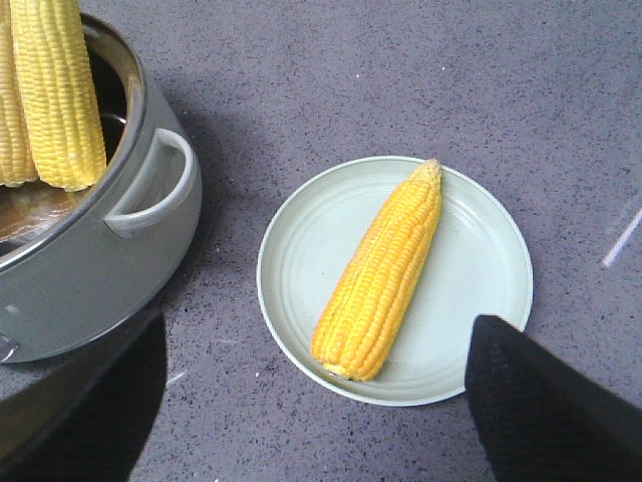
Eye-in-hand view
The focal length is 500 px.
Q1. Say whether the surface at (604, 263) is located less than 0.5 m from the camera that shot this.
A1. Yes

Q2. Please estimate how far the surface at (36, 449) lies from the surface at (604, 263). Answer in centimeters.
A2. Close to 40.5 cm.

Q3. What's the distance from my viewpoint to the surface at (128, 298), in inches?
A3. Maybe 13.6 in.

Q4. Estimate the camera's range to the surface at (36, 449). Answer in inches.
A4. It's roughly 2.6 in from the lens.

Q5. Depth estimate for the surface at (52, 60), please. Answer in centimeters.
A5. About 33.5 cm.

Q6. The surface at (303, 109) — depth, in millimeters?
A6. It's 491 mm away.

